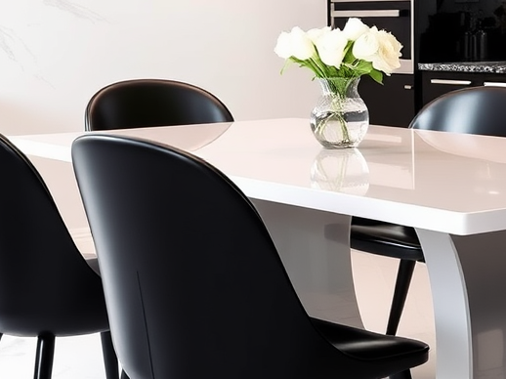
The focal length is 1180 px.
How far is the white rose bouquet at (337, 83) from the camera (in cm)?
262.5
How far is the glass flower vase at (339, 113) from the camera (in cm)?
271.3
